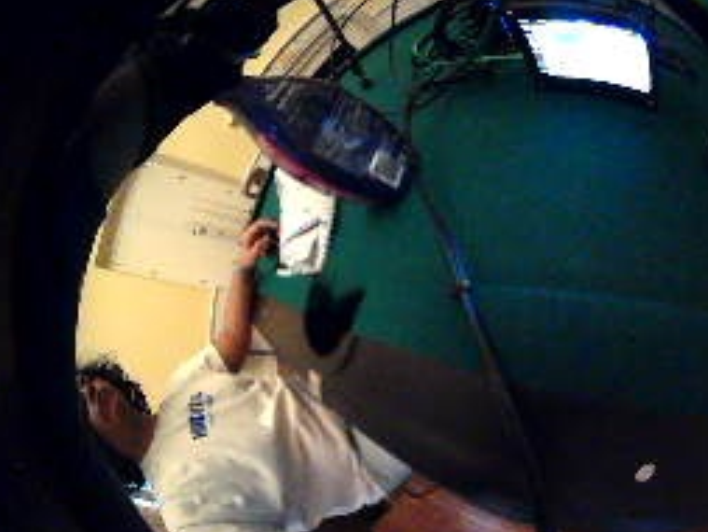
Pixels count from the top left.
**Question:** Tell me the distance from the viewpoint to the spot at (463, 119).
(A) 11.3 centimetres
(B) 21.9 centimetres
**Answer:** (B) 21.9 centimetres

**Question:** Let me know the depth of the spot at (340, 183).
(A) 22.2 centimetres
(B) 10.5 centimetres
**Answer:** (A) 22.2 centimetres

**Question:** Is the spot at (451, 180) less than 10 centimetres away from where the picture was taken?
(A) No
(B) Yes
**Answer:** (A) No

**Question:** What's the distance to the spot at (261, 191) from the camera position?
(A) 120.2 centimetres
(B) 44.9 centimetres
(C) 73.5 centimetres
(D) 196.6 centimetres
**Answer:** (A) 120.2 centimetres

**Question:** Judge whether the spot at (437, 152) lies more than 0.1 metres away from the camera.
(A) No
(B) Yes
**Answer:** (B) Yes

